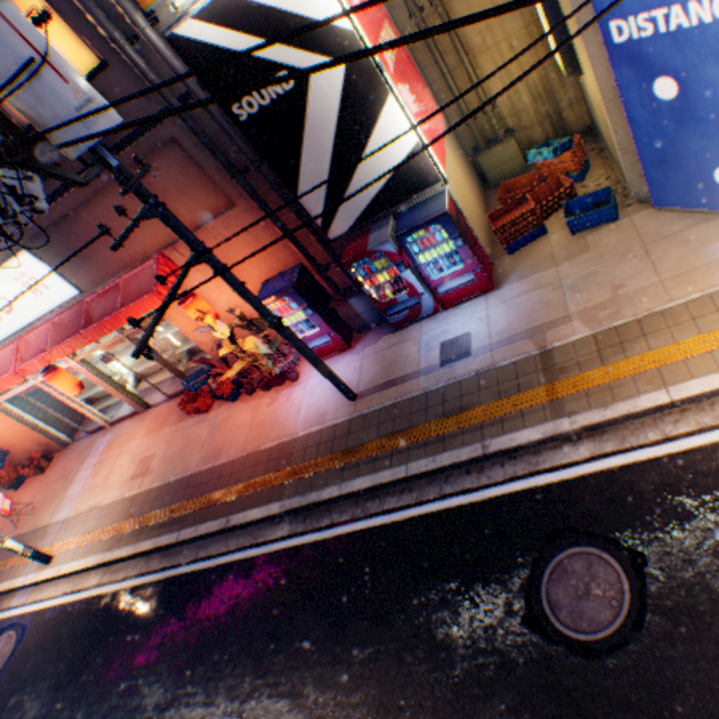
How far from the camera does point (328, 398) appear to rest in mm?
11125

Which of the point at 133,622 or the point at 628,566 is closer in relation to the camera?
the point at 628,566

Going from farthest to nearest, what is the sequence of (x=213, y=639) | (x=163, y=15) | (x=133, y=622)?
(x=133, y=622), (x=213, y=639), (x=163, y=15)

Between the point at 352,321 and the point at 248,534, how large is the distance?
16.0ft

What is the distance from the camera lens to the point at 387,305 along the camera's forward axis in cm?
1068

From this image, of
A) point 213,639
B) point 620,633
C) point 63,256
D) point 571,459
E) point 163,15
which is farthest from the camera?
point 63,256

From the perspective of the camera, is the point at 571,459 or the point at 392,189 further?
the point at 392,189

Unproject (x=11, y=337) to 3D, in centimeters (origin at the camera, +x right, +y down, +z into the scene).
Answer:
(-908, -62, 1462)

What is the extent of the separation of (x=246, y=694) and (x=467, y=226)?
8.69 metres

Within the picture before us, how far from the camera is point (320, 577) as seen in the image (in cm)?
855

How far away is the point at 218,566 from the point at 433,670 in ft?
16.8

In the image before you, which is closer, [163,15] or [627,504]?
[627,504]

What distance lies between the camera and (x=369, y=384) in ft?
34.7

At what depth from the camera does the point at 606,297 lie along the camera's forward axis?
8.20m

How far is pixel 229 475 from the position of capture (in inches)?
453

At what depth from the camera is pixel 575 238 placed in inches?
377

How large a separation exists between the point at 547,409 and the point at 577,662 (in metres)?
3.29

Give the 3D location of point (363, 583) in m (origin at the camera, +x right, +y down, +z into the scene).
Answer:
(0.11, 3.38, 7.96)

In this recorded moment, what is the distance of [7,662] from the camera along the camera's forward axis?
12.4 m

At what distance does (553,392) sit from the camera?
302 inches

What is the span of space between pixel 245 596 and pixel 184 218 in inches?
296

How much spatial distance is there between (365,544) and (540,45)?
10.8m

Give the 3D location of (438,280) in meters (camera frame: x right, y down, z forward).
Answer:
(1.62, -1.59, 10.03)
